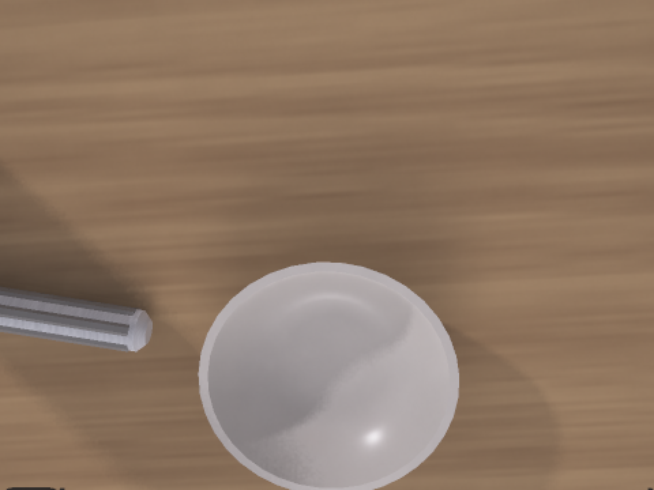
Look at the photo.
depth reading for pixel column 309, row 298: 230 millimeters
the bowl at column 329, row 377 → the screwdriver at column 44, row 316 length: 99 millimeters
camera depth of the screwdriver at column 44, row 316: 226 millimeters
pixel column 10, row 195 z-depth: 230 millimeters
